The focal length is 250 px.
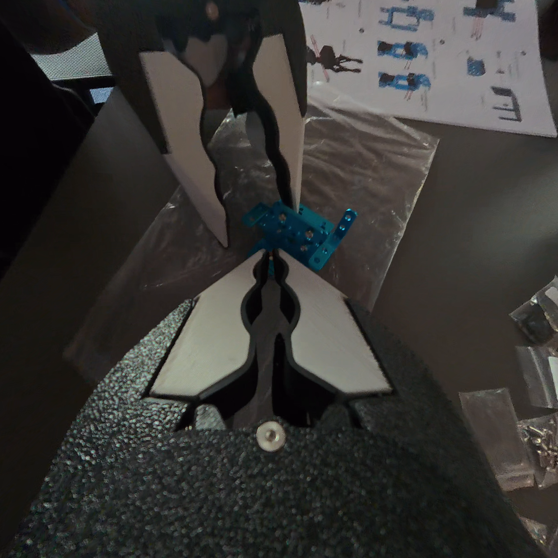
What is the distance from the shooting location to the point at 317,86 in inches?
9.08

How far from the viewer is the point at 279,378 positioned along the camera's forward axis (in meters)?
0.169

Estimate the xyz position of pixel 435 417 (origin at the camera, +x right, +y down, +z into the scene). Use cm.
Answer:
(3.6, 3.2, 5.9)

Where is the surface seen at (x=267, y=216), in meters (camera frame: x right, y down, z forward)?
(-0.008, -0.043, 0.170)

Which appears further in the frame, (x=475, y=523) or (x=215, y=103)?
(x=215, y=103)

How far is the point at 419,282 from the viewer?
7.73 inches

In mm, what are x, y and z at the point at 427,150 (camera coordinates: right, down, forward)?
(134, -116, 226)

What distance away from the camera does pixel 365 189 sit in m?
0.211

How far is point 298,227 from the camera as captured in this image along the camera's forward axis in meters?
0.170

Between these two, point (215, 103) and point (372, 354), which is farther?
point (215, 103)

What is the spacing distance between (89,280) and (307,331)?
0.551 ft

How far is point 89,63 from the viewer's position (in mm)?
339

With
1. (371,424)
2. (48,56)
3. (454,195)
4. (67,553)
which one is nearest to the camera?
(67,553)

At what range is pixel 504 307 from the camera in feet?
0.650

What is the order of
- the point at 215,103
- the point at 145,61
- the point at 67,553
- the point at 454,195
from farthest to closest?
the point at 454,195
the point at 215,103
the point at 145,61
the point at 67,553

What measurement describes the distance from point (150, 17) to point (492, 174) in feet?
0.908

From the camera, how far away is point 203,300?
0.309ft

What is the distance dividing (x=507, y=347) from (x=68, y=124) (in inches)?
15.68

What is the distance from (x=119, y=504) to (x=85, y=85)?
1.637ft

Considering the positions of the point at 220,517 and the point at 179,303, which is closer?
the point at 220,517

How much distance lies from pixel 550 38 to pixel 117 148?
0.462m

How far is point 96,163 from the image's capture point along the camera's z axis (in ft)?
0.631

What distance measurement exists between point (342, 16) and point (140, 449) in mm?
376
